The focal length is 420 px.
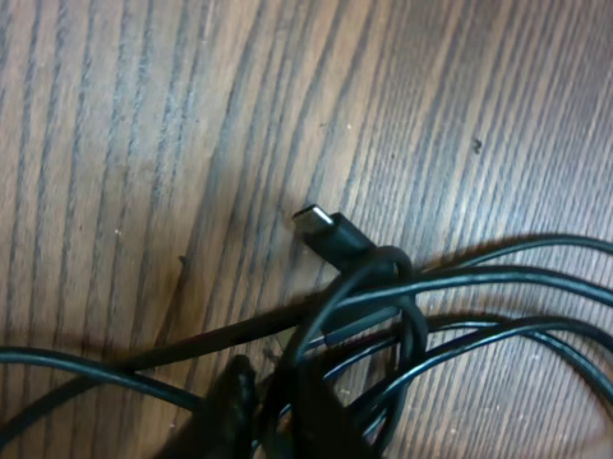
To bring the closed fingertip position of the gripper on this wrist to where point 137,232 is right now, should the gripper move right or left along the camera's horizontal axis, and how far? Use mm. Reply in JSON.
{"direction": "left", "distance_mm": 42}

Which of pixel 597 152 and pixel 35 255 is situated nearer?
pixel 35 255

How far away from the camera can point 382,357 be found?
0.14 meters

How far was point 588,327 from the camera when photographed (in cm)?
15.2

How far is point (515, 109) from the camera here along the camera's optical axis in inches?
5.56

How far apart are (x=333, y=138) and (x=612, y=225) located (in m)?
0.11

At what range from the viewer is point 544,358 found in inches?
6.04

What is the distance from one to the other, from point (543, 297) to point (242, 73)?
0.13m

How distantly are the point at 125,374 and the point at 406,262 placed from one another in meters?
0.09

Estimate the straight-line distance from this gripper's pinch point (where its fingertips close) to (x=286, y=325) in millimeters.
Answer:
29

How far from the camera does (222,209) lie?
123 millimetres

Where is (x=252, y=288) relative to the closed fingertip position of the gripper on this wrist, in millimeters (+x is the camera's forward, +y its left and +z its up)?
(33, 9, 15)

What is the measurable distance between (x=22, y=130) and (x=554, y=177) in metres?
0.17

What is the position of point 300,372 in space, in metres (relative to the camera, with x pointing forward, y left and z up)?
(0.083, 0.001, -0.029)

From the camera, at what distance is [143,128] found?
11.6 cm

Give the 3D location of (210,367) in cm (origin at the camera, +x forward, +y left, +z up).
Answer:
(12.7, 3.0, -4.3)

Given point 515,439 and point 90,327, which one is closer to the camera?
point 90,327

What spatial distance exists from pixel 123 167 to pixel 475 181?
111 mm

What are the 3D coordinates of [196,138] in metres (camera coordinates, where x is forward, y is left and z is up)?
(0.120, 0.033, 0.027)

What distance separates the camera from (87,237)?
0.12 m

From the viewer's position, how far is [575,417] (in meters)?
0.16

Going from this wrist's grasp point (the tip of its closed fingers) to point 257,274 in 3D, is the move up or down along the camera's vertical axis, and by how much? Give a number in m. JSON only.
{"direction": "up", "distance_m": 0.020}

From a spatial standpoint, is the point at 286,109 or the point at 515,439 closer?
the point at 286,109

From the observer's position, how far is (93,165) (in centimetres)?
11.4
